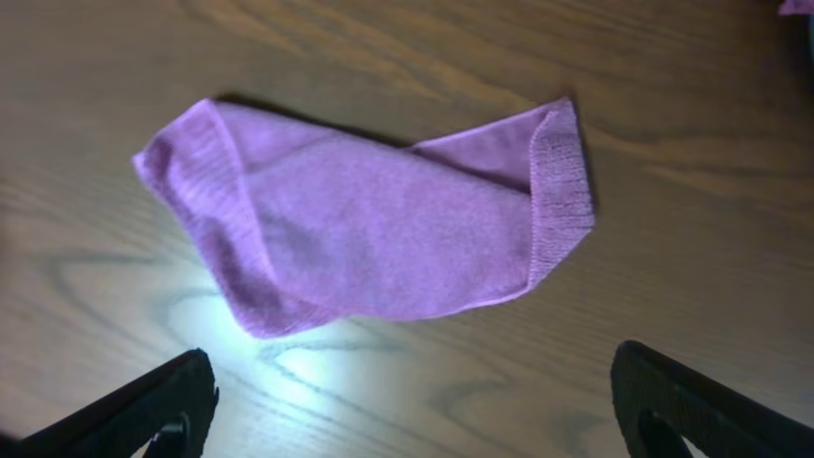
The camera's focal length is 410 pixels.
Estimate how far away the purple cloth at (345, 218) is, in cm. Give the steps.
Real span ≈ 30.1 cm
Opposite edges: (178, 219), (593, 217)
Span in the image = √((593 − 178)² + (219 − 217)²) = 415 px
Distance = focal length × real span ÷ span in the image = 410 × 30.1 ÷ 415 = 29.7 cm
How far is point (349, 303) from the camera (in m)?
0.31
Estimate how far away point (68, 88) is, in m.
0.31
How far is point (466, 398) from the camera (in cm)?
31.5
